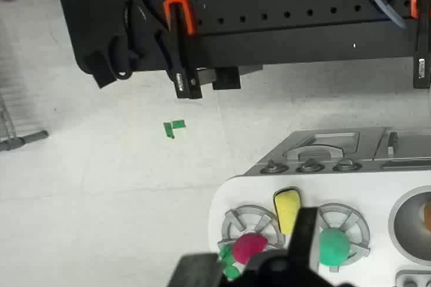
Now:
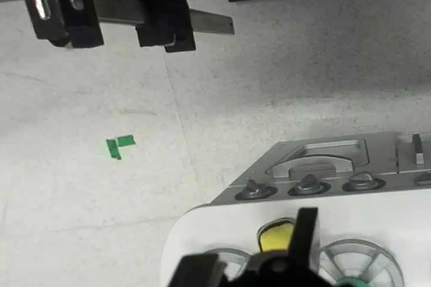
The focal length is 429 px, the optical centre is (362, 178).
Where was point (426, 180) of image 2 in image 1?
[388, 166]
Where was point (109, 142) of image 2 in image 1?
[165, 124]
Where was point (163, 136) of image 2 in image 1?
[207, 121]
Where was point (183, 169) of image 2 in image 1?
[222, 148]
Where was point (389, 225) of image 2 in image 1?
[361, 195]
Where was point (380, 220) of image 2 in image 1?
[355, 191]
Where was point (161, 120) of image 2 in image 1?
[206, 109]
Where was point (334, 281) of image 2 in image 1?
[323, 231]
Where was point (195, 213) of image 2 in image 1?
[231, 181]
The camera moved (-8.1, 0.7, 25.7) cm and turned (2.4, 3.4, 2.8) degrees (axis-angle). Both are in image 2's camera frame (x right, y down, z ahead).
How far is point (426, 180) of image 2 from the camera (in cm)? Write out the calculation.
Match in image 1: (388, 166)
Lens distortion: small
Corrected for the turn = (388, 166) rotated by (-2.4, -3.4, -2.8) degrees = (362, 183)
Shift in x = 362 − 426 = -64 px
Pixels from centre = 362 − 362 = 0 px
Depth = (focal length × move right − pixels from centre × move ahead) / shift = (429 × (-8.1) − 0 × 25.7) / (-64) = (-3474.9 − 0) / (-64) = -3474.9 / (-64) = 54.3 cm
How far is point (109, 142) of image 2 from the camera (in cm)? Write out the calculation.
Match in image 1: (165, 124)
Lens distortion: small
Corrected for the turn = (165, 124) rotated by (-2.4, -3.4, -2.8) degrees = (132, 151)
Shift in x = 132 − 109 = 23 px
Pixels from centre = 132 − 362 = -230 px
Depth = (focal length × move right − pixels from centre × move ahead) / shift = (429 × (-8.1) − (-230) × 25.7) / 23 = (-3474.9 − (-5911)) / 23 = 2436.1 / 23 = 105.9 cm
